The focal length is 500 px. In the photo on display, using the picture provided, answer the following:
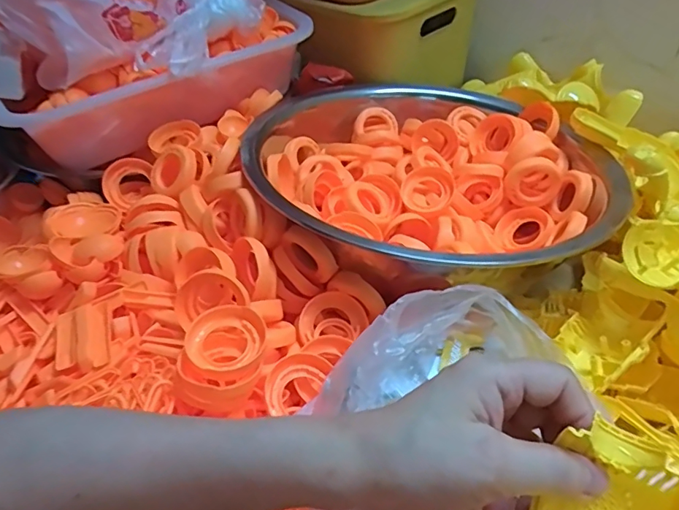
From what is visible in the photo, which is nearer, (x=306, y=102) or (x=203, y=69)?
(x=203, y=69)

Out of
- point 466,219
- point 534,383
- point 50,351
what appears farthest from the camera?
point 466,219

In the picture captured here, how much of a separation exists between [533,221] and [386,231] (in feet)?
0.55

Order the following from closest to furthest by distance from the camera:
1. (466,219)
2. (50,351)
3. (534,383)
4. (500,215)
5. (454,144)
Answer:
1. (534,383)
2. (50,351)
3. (466,219)
4. (500,215)
5. (454,144)

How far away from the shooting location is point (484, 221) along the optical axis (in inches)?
22.06

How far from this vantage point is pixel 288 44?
0.62 m

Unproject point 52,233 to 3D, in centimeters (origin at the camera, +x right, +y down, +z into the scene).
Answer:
(-26.9, -2.0, 47.2)

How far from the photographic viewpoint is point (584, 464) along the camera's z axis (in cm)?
22.0

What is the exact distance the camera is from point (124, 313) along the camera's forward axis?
0.42m

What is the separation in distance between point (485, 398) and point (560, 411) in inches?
1.56

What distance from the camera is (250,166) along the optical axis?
49.6 cm

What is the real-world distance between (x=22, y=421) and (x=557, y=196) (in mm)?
517

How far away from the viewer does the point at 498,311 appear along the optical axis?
0.35 metres

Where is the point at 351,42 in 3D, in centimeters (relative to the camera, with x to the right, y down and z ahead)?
(1.5, -27.1, 64.4)

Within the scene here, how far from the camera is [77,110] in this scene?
520 millimetres

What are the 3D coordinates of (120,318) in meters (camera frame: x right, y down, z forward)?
(-0.180, 0.052, 0.412)

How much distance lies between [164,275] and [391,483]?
0.30 m

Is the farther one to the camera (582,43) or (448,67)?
(448,67)

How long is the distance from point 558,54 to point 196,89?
0.50 metres

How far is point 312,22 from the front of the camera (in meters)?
0.63

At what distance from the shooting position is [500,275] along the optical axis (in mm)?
453

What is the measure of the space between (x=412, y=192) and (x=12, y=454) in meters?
0.43

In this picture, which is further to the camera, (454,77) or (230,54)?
(454,77)
